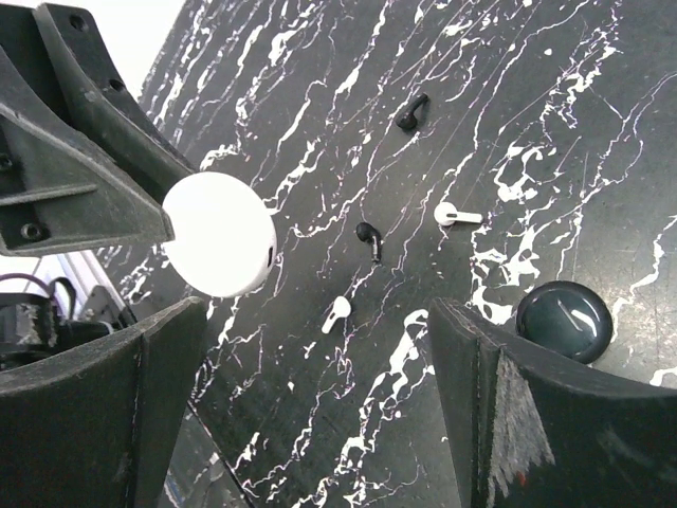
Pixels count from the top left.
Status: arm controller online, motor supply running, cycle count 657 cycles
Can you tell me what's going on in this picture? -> A robot gripper's jaws reach over a black, white-veined surface where black and white earbuds are scattered, with a round white object by the gripper and a dark round one lying on the surface.
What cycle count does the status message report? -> The reported cycle count is 657 cycles.
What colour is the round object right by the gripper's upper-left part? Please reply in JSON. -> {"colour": "white"}
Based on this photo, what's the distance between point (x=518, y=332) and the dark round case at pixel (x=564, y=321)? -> around 1.0 inches
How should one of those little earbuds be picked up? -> Grip it gently by its stem, without squeezing hard.
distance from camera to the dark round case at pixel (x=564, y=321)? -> around 9.0 inches
